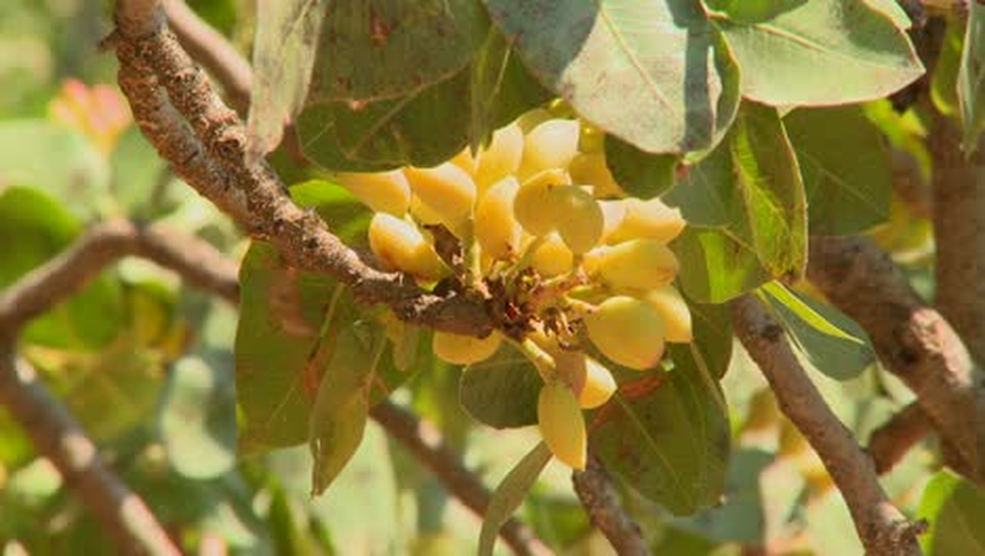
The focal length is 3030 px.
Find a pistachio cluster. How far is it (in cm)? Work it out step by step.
Location: (539, 257)
Edge pixels: (405, 169), (657, 363)
Apparent size = sqrt((657 - 405)^2 + (363 - 169)^2) = 318 px
Physical size: about 7.3 cm
Distance from the camera = focal length * physical size / apparent size = 3030 * 7.3 / 318 = 69.6 cm
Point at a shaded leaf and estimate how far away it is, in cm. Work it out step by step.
Location: (668, 437)
Edge pixels: (670, 348), (680, 512)
Apparent size = sqrt((680 - 670)^2 + (512 - 348)^2) = 164 px
Physical size: about 4.2 cm
Distance from the camera = focal length * physical size / apparent size = 3030 * 4.2 / 164 = 77.6 cm
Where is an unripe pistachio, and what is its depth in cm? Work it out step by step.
Location: (563, 424)
Edge pixels: (550, 382), (577, 468)
Apparent size = sqrt((577 - 550)^2 + (468 - 382)^2) = 90 px
Physical size: about 2.1 cm
Distance from the camera = focal length * physical size / apparent size = 3030 * 2.1 / 90 = 70.7 cm
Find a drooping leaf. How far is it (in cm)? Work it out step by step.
Location: (741, 211)
Edge pixels: (718, 302), (769, 108)
Apparent size = sqrt((769 - 718)^2 + (302 - 108)^2) = 201 px
Physical size: about 4.5 cm
Distance from the camera = focal length * physical size / apparent size = 3030 * 4.5 / 201 = 67.8 cm
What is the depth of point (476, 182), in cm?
71.0
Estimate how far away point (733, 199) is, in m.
0.678
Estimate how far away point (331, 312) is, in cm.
75.7
